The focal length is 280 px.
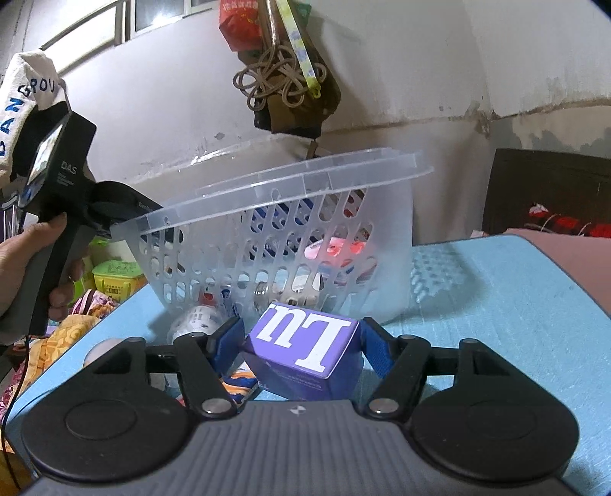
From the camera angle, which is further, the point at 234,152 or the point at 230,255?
the point at 234,152

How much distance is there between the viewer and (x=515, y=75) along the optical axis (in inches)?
27.44

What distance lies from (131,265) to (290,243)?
3.538 feet

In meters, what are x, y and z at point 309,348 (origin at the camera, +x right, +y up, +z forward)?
(0.003, -0.037, 0.112)

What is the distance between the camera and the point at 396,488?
0.109 ft

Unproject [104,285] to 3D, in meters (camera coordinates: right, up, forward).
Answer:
(-0.786, -0.110, 0.932)

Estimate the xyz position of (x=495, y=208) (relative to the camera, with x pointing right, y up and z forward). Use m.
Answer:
(0.791, 0.204, 0.964)

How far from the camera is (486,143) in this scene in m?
0.971

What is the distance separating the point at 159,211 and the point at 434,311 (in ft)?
0.741

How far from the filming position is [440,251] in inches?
12.04

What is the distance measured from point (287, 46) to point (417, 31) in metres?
0.635

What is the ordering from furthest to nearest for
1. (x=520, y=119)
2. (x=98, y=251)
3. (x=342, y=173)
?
(x=98, y=251)
(x=520, y=119)
(x=342, y=173)

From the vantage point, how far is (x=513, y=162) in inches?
33.39

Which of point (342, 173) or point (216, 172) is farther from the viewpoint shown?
point (216, 172)

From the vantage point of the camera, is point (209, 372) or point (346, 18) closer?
point (209, 372)

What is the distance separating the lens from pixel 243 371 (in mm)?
178

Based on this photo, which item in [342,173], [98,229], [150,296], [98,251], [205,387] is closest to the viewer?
[205,387]

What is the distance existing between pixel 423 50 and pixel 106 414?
1.312m

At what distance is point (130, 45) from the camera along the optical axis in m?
0.784

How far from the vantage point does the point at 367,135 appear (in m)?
0.970

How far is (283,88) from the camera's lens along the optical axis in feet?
2.316

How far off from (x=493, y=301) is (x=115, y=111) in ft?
4.350

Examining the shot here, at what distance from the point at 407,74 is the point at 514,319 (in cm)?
108.6
